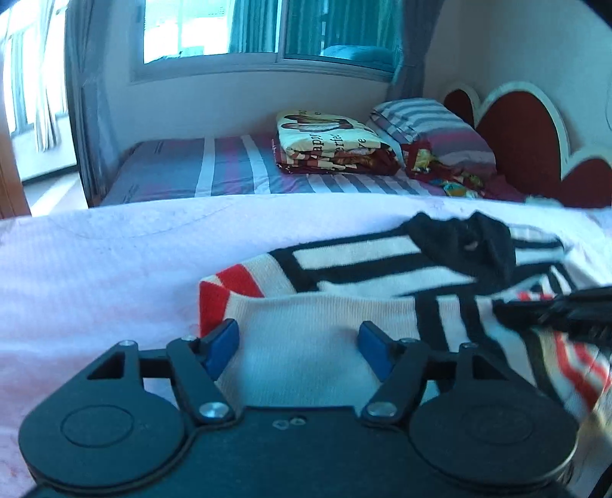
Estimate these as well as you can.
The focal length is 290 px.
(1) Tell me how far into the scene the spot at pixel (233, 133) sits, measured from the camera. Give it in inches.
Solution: That's 57.1 inches.
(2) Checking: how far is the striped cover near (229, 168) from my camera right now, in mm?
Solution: Somewhere near 1059 millimeters.
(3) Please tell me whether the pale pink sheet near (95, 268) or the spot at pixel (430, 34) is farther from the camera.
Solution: The spot at pixel (430, 34).
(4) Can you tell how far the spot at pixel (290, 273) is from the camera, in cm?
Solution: It's about 18.9 centimeters away.
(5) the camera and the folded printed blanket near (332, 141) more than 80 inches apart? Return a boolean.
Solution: False
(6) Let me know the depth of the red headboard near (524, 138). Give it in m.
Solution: Its depth is about 1.028 meters.
